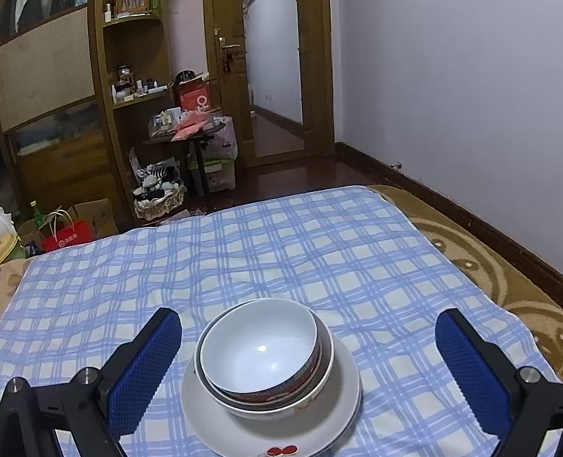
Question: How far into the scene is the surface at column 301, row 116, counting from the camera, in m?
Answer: Approximately 2.22 meters

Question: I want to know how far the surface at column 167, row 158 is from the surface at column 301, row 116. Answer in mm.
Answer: Approximately 1080 millimeters

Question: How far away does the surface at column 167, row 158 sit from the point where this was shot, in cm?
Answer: Approximately 171 centimeters

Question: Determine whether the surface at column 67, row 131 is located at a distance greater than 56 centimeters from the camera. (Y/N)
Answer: Y

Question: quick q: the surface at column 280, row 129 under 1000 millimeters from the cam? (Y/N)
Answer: N

